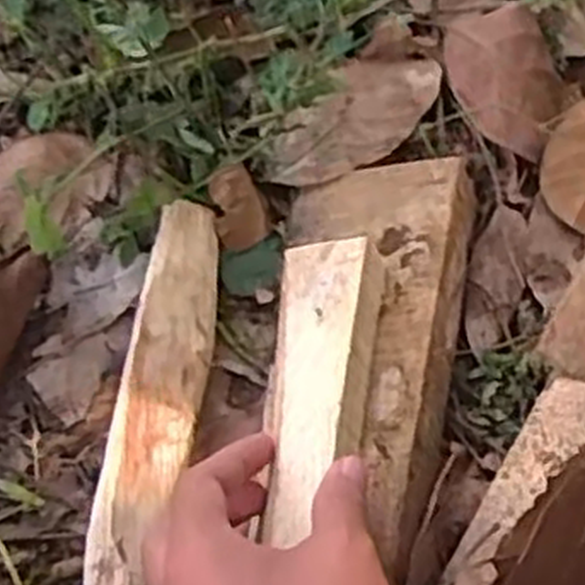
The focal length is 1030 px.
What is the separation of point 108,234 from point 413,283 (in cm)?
15.5

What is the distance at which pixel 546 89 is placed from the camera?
0.547 meters

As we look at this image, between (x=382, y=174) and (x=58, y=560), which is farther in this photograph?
(x=382, y=174)

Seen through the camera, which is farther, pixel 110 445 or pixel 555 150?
pixel 555 150

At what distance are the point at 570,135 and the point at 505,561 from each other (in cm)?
25.9

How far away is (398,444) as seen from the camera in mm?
438

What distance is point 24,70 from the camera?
1.954 feet

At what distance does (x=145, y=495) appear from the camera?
0.440 m

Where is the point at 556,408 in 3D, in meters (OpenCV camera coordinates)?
(0.116, 0.051, 0.455)

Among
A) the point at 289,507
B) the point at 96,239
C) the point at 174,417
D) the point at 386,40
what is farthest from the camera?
the point at 386,40

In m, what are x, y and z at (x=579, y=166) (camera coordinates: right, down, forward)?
(0.152, -0.067, 0.553)

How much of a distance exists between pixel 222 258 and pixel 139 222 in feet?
0.153

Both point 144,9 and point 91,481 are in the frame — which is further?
point 144,9

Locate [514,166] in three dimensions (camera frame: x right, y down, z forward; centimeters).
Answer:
(11.8, -6.7, 55.3)

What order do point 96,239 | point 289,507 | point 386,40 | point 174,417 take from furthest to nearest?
point 386,40 → point 96,239 → point 174,417 → point 289,507

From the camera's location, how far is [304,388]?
0.440 meters

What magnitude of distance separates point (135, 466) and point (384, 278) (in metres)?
0.143

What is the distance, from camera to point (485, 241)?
0.517 meters

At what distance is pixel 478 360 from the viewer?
488 mm

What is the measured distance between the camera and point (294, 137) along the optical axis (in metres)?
0.548

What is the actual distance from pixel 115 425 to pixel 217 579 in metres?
0.117

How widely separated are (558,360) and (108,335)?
0.699ft

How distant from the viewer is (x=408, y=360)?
45.8 centimetres
